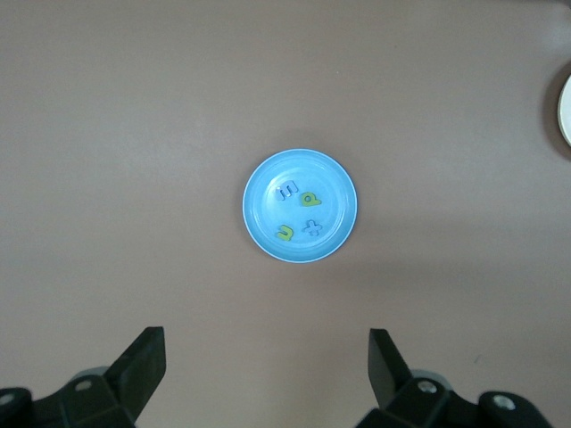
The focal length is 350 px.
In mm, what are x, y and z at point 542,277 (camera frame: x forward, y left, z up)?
(651, -482, -114)

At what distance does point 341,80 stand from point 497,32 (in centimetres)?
28.9

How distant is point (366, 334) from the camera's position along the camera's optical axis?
2.153 ft

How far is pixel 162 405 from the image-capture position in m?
0.665

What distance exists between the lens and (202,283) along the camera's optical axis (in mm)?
641

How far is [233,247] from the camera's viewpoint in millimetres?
635

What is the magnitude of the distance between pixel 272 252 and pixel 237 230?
0.077 metres

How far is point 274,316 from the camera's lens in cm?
65.0

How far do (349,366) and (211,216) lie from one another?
388 mm

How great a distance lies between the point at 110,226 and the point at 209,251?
7.31 inches

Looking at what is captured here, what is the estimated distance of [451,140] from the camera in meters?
0.622

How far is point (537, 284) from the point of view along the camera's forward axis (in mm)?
652

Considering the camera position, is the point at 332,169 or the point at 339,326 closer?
the point at 332,169

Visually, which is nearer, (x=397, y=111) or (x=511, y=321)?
(x=397, y=111)

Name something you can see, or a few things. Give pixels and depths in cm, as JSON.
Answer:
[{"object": "blue plate", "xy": [302, 206], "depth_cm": 62.5}]

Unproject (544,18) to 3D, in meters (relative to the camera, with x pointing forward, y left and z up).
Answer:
(0.604, -0.450, 0.350)

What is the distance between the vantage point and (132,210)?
62.6 centimetres
